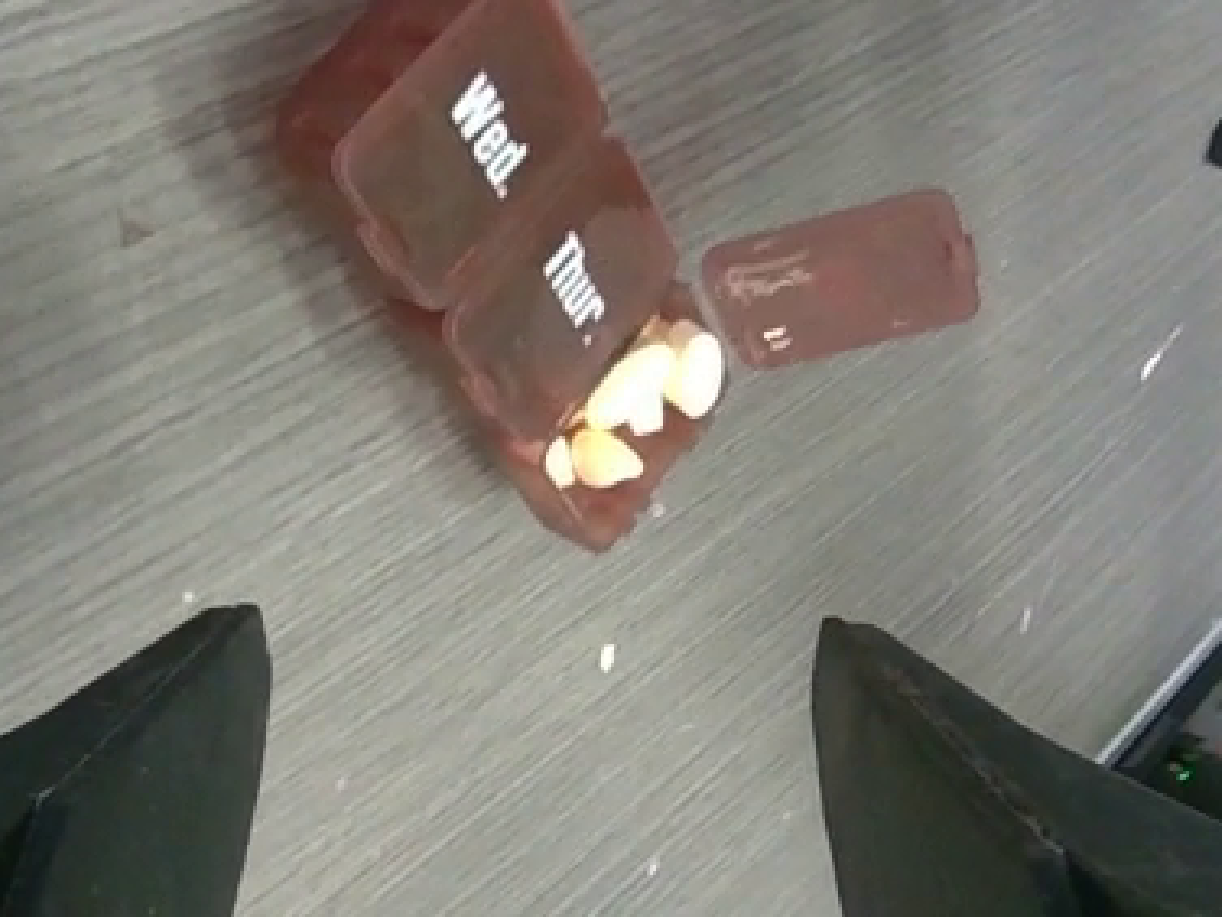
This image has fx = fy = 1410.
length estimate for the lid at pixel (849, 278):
3.9 cm.
